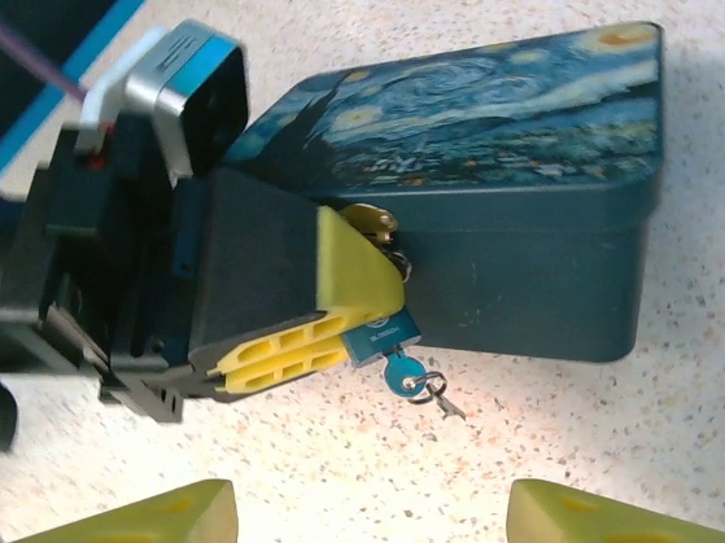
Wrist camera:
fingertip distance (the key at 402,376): 75 millimeters
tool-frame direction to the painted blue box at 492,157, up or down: up
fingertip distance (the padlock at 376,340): 78 millimeters
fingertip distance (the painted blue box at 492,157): 114 millimeters
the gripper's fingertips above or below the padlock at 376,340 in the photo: below
